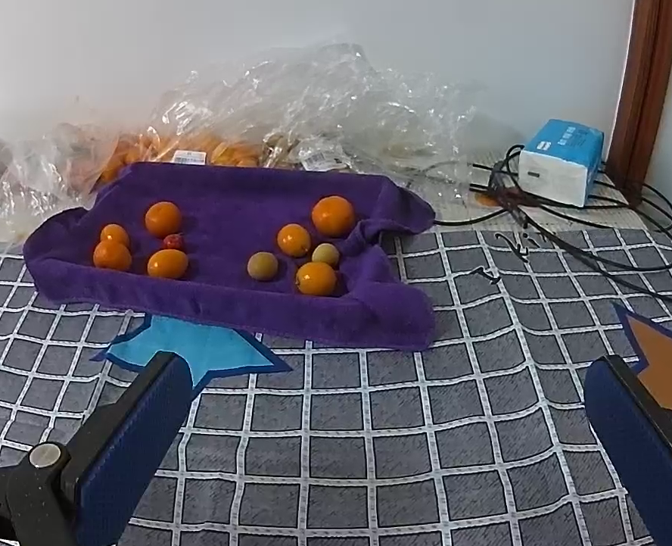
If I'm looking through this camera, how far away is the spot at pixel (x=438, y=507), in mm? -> It's 258 mm away.
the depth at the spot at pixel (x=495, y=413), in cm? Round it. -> Depth: 30 cm.
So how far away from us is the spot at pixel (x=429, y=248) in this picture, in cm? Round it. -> Approximately 46 cm.
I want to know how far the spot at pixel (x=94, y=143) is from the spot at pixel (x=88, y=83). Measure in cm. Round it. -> Looks like 15 cm.
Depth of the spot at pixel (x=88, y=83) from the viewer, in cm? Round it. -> The spot at pixel (x=88, y=83) sits about 62 cm away.
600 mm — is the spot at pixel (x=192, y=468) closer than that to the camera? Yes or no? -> yes
